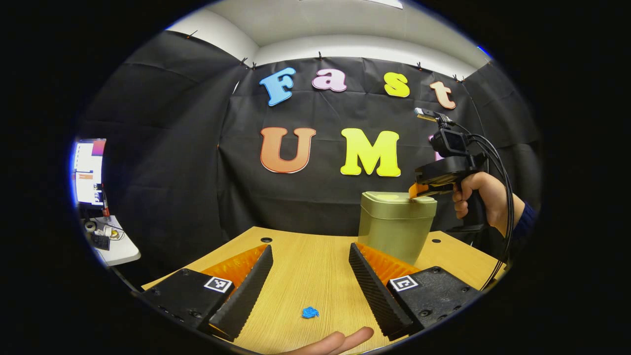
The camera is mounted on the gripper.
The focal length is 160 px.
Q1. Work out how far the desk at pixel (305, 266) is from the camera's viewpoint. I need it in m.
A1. 0.430

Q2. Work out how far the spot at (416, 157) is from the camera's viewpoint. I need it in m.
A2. 0.793

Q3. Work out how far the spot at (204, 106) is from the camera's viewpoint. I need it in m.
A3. 0.641

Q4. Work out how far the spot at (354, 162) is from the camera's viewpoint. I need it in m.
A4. 0.810

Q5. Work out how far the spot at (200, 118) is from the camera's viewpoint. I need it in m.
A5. 0.637

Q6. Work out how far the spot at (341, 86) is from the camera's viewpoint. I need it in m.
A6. 0.827

